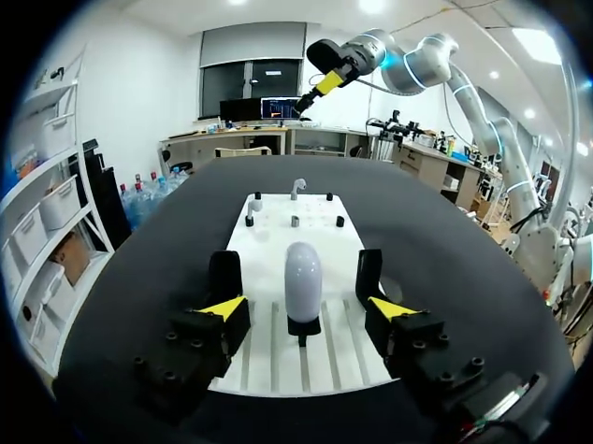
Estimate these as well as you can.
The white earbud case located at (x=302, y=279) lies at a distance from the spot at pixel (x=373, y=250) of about 72mm.
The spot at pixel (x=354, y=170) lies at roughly 530mm from the camera.
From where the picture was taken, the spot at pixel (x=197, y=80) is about 2143mm away.
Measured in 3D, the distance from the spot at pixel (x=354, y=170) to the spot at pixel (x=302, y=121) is 2098mm.
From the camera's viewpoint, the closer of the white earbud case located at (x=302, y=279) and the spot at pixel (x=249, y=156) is the white earbud case located at (x=302, y=279).
